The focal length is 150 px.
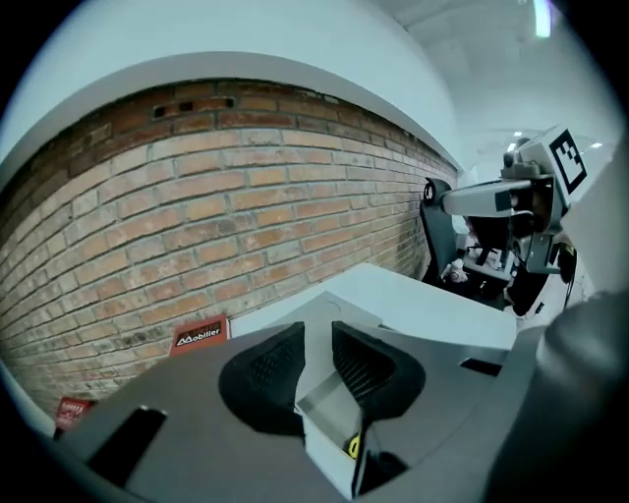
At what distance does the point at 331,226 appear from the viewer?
1.724ft

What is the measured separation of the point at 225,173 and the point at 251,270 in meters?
0.270

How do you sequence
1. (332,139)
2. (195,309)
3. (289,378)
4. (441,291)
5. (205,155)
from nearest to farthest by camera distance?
(289,378) → (205,155) → (195,309) → (441,291) → (332,139)

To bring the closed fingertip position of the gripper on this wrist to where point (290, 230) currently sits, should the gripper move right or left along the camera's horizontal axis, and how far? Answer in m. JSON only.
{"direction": "left", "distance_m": 0.084}

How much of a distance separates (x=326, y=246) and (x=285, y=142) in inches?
14.27

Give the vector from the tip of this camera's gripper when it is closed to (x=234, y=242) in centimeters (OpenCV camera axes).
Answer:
(-22.2, -7.7, 25.4)

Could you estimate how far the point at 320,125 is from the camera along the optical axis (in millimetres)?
415

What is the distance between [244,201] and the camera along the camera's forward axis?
0.357 metres

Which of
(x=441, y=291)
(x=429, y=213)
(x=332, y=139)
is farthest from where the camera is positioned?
(x=429, y=213)

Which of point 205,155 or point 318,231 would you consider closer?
point 205,155

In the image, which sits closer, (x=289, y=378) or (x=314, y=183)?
(x=289, y=378)

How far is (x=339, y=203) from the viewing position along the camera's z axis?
524 mm

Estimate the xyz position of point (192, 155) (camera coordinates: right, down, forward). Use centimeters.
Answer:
(-29.8, -23.1, 25.9)

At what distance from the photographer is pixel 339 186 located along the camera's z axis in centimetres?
50.8

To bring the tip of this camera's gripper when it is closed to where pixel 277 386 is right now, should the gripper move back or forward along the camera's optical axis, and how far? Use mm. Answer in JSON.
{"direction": "back", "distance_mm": 44}

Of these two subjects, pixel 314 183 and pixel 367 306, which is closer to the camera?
pixel 367 306

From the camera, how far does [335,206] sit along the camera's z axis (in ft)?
1.699

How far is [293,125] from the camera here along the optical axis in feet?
1.219

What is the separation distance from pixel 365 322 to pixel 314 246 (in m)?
0.297

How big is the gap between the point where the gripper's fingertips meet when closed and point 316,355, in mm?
174

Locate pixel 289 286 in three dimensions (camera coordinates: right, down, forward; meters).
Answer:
(-0.086, 0.117, 0.480)

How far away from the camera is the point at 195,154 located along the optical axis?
26.2cm

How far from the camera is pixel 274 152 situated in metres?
0.367

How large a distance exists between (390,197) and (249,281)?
2.431ft

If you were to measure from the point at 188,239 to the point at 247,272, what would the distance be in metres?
0.179

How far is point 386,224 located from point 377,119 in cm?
53.0

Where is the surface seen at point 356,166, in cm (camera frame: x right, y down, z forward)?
(16.2, -33.7, 53.1)
